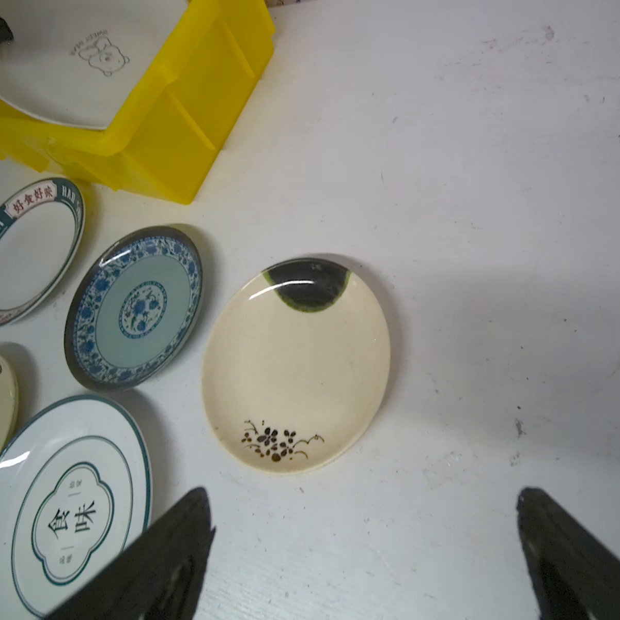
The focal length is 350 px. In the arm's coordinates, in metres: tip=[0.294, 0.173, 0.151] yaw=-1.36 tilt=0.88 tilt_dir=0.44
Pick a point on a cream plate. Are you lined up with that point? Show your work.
Cream plate: pixel (296, 365)
Spot straight below the gripper: (419, 477)
Gap right in the image: about -0.089 m
Gap up in the image: about 0.074 m
Image right, in the arm's axes = (cos(yaw), sin(yaw)) = (cos(-1.36), sin(-1.36)) = (0.209, -0.978)
Image up, in the arm's axes = (-sin(yaw), cos(yaw)) = (0.978, 0.209)
Move = gap right * image right + gap up * image up = -0.089 * (0.209, -0.978) + 0.074 * (0.978, 0.209) = (0.054, 0.103) m
Target = tip + move = (0.294, 0.173) + (0.054, 0.103) = (0.348, 0.276) m
Distance to move = sqrt(0.054^2 + 0.103^2) = 0.116 m
Lined up (within 0.02 m)? 0.116 >= 0.02, so no
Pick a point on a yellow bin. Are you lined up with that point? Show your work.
Yellow bin: pixel (181, 134)
Spot straight below the gripper: (419, 477)
Gap right in the image: about -0.200 m
Gap up in the image: about 0.279 m
Image right, in the arm's axes = (cos(yaw), sin(yaw)) = (cos(-1.36), sin(-1.36)) = (0.209, -0.978)
Image up, in the arm's axes = (-sin(yaw), cos(yaw)) = (0.978, 0.209)
Move = gap right * image right + gap up * image up = -0.200 * (0.209, -0.978) + 0.279 * (0.978, 0.209) = (0.231, 0.254) m
Target = tip + move = (0.294, 0.173) + (0.231, 0.254) = (0.525, 0.427) m
Distance to move = sqrt(0.231^2 + 0.254^2) = 0.343 m
Lined up (within 0.02 m)? 0.343 >= 0.02, so no
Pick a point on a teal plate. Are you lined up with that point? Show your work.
Teal plate: pixel (135, 305)
Spot straight below the gripper: (419, 477)
Gap right in the image: about -0.263 m
Gap up in the image: about 0.140 m
Image right, in the arm's axes = (cos(yaw), sin(yaw)) = (cos(-1.36), sin(-1.36)) = (0.209, -0.978)
Image up, in the arm's axes = (-sin(yaw), cos(yaw)) = (0.978, 0.209)
Move = gap right * image right + gap up * image up = -0.263 * (0.209, -0.978) + 0.140 * (0.978, 0.209) = (0.082, 0.286) m
Target = tip + move = (0.294, 0.173) + (0.082, 0.286) = (0.376, 0.459) m
Distance to move = sqrt(0.082^2 + 0.286^2) = 0.298 m
Lined up (within 0.02 m)? 0.298 >= 0.02, so no
